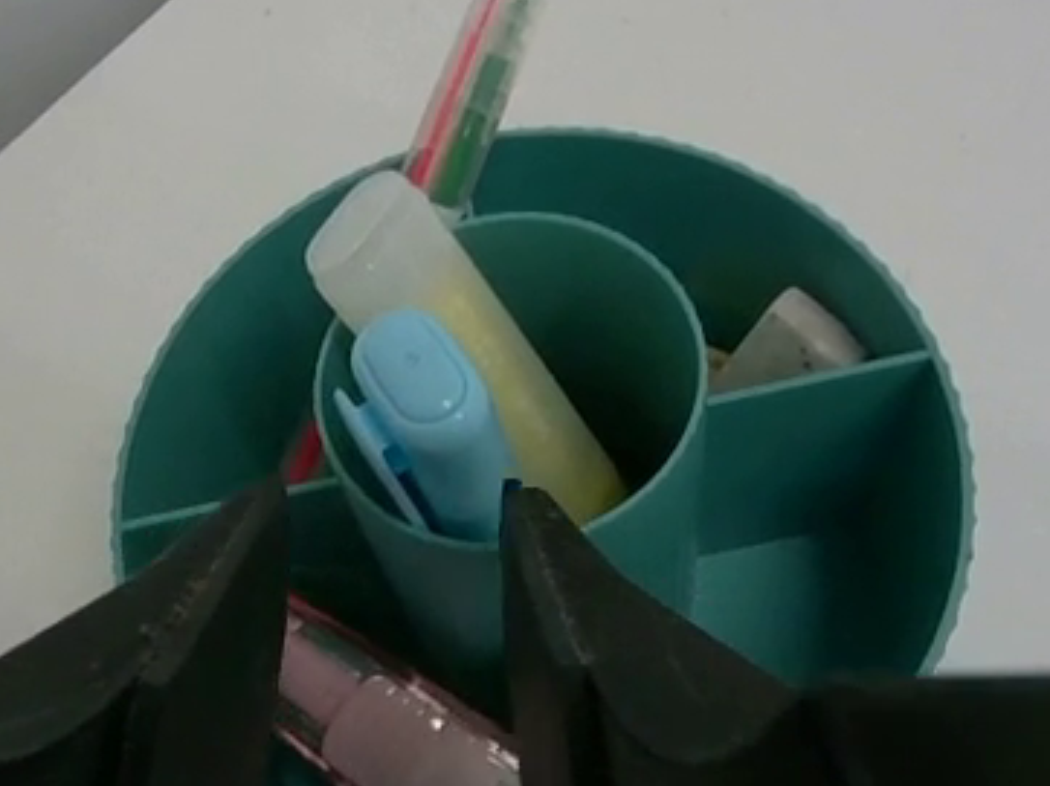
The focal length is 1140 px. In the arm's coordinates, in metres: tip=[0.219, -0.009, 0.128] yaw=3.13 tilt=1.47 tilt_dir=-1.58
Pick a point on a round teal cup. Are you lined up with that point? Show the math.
Round teal cup: at (598, 308)
Going straight down, the gripper lands at: (417, 608)
Offset right in the picture: about 0.033 m
Offset up in the picture: about 0.054 m
Picture right, in the arm's axes = (cos(yaw), sin(yaw)) = (cos(3.13), sin(3.13)) = (-1.000, 0.012)
Picture up, in the arm's axes = (-sin(yaw), cos(yaw)) = (-0.012, -1.000)
Move = offset right * picture right + offset up * picture up = 0.033 * (-1.000, 0.012) + 0.054 * (-0.012, -1.000) = (-0.034, -0.054) m
New position = tip + move = (0.219, -0.009) + (-0.034, -0.054) = (0.185, -0.063) m
Distance to move = sqrt((-0.034)^2 + (-0.054)^2) = 0.064 m
Lined up (within 0.02 m)? 0.064 >= 0.02, so no
